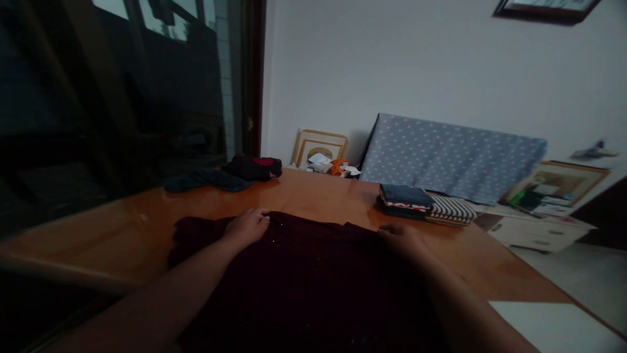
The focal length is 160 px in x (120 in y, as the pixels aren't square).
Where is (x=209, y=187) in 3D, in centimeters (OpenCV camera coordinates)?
(-37.8, 5.6, 62.5)

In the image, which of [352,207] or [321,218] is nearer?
[321,218]

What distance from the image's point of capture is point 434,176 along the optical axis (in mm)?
1422

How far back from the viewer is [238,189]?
25.39 inches

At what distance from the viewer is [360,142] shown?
147.0cm

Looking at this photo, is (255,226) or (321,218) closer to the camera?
(255,226)

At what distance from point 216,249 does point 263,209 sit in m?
0.161

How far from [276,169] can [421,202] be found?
0.624 m

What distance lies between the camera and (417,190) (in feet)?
2.017

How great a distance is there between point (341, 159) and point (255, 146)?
0.780 meters

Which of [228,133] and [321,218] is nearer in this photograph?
[321,218]

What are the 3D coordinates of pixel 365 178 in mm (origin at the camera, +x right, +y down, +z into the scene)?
(471, 31, 1459)

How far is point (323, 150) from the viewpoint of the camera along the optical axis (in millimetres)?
1593

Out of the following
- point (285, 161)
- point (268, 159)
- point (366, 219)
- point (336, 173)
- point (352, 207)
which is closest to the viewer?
point (366, 219)

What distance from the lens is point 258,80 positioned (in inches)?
48.08

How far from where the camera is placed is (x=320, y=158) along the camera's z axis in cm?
157.1

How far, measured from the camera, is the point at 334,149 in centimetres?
154.8

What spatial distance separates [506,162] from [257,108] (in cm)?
209.9

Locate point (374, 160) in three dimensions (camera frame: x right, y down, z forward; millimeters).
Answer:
(525, -180, 1393)

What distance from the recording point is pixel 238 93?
1.257 metres

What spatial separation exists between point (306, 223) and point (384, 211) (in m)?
0.327

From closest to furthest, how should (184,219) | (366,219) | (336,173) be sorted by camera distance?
(184,219) → (366,219) → (336,173)

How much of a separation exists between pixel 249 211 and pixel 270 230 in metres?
0.088
